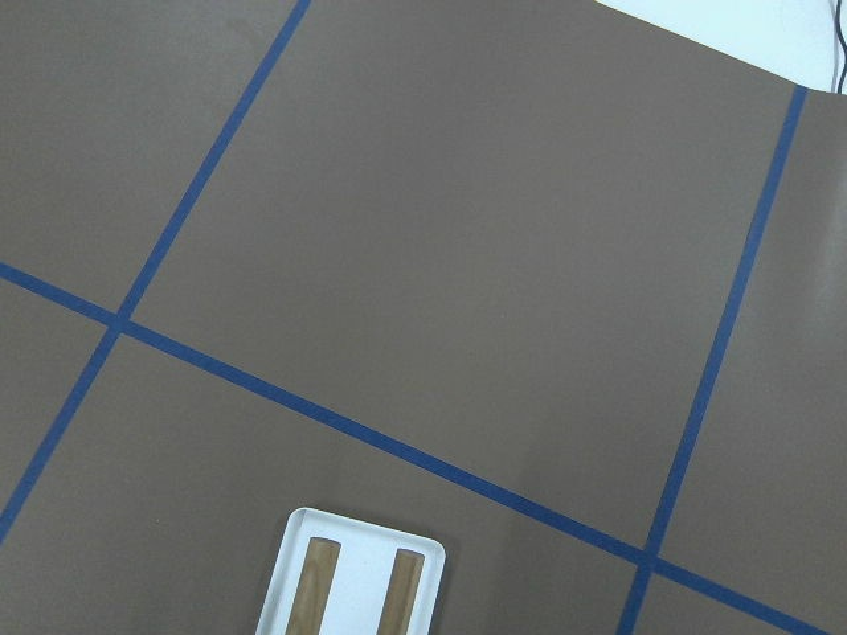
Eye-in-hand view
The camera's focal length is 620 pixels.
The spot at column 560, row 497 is 0 centimetres above the table.
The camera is 43 centimetres above the table.
